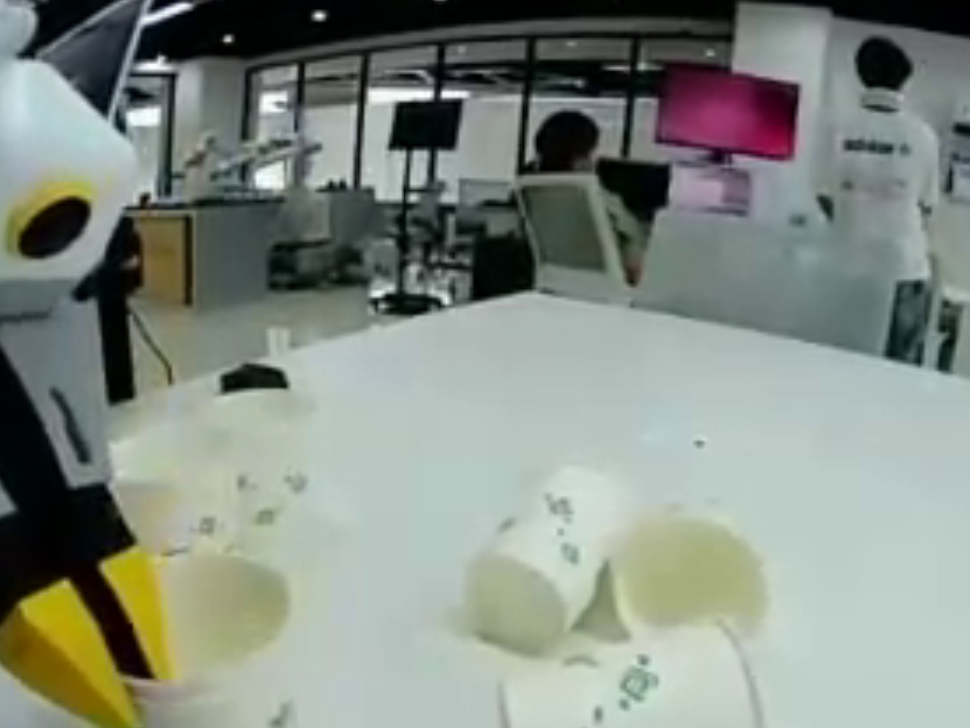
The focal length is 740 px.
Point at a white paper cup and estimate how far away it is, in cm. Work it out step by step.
Pixel: (688, 572)
Edges: (610, 570), (764, 575)
Span in pixels = sqrt((764 - 610)^2 + (575 - 570)^2) = 154 px
Actual span ≈ 7.4 cm
Distance from the camera = focal length * actual span / span in pixels = 740 * 7.4 / 154 = 35.6 cm
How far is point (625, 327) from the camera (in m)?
1.12
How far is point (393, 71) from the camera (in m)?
4.94
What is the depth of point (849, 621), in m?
0.40
